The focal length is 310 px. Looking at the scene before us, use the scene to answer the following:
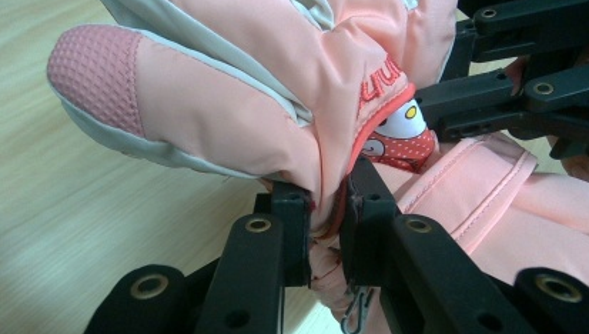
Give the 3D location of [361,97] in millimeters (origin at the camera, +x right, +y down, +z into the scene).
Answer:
(19, -19, 87)

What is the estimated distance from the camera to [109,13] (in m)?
0.267

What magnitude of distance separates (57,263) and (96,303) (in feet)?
0.114

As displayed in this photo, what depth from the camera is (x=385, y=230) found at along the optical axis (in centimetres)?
7.6

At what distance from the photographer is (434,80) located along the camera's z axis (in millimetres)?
106

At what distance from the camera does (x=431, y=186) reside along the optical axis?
0.098 metres

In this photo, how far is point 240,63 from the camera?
7.6 centimetres

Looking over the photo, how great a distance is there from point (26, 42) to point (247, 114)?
27.1 cm

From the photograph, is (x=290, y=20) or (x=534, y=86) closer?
(x=290, y=20)

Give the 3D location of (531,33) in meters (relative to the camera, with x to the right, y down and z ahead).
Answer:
(0.097, -0.055, 0.127)

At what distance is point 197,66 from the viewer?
0.071 m

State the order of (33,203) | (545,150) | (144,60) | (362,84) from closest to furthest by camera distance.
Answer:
(144,60), (362,84), (33,203), (545,150)

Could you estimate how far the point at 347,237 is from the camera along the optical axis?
0.281 feet

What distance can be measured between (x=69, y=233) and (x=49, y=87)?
115 millimetres

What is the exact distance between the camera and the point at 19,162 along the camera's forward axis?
0.204 m

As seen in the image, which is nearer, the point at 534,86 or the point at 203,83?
the point at 203,83

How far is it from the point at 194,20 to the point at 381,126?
2.43 inches

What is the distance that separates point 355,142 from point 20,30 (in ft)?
0.971

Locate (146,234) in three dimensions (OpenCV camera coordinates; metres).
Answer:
(-0.100, 0.046, 0.207)

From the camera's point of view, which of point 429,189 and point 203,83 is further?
point 429,189

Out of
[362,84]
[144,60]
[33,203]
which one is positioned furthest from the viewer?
[33,203]

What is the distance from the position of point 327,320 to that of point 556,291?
0.183m

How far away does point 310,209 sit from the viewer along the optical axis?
88 millimetres
